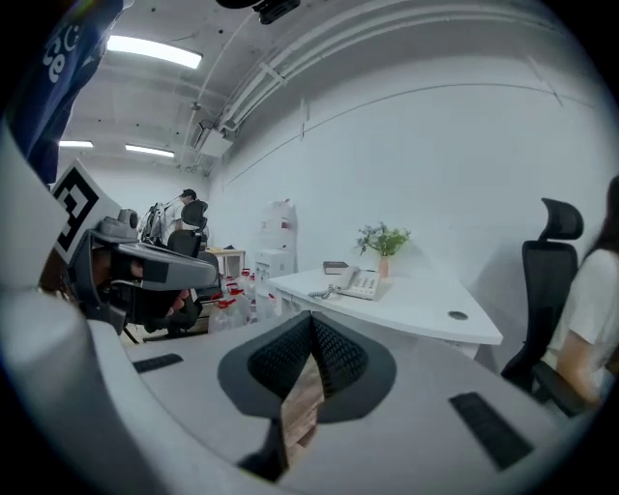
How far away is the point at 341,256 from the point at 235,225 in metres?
2.191

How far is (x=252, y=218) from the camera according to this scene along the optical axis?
2086 millimetres

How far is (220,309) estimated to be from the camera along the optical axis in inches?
36.09

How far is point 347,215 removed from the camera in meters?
1.095

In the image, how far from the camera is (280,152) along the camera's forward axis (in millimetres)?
1694

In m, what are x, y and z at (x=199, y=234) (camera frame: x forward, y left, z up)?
(0.943, 0.818, 0.054)

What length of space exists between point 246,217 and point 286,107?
179.1cm

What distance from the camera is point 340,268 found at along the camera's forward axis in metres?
0.886

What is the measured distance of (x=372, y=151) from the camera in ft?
3.117

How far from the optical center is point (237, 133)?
2.551m

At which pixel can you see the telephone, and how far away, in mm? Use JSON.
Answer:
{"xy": [358, 283], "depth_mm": 570}

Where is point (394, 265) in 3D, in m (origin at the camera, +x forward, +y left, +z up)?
(0.864, -0.553, -0.155)

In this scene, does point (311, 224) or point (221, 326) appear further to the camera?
point (311, 224)

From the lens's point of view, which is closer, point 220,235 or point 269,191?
point 269,191

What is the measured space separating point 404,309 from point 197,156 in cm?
507.4

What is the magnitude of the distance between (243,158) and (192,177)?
9.339 feet

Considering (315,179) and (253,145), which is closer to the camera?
(315,179)

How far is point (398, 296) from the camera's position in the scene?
516 millimetres
